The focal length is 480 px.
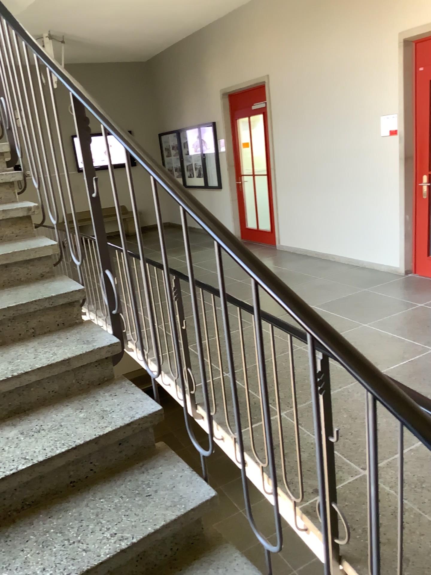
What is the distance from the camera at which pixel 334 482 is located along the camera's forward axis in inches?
70.9

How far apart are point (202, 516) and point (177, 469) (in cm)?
16

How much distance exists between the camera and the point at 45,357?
68.3 inches

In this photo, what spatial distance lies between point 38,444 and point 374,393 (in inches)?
42.2

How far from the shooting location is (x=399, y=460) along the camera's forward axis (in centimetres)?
148

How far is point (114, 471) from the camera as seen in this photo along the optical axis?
1.55m

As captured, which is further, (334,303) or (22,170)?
(334,303)

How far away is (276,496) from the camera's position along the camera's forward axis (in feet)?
7.21

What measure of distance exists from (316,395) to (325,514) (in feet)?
2.91

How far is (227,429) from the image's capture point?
2732mm

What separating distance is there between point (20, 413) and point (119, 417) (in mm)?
371

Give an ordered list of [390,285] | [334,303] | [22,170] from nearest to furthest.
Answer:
[22,170] → [334,303] → [390,285]

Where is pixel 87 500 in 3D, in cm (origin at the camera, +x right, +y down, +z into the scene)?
(-38, 66, 142)

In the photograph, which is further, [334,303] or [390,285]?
[390,285]

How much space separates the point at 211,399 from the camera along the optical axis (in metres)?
2.76

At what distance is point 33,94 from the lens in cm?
207

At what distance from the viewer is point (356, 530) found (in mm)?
1736

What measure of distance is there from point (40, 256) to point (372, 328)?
2.81 m

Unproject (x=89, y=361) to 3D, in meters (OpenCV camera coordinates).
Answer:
(-0.47, 0.30, 1.79)

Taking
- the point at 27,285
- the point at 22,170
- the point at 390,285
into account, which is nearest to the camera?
the point at 27,285

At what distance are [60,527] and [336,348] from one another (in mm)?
956

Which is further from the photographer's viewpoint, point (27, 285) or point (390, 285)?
point (390, 285)

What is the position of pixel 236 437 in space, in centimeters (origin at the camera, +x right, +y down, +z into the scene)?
(12, 86, 261)
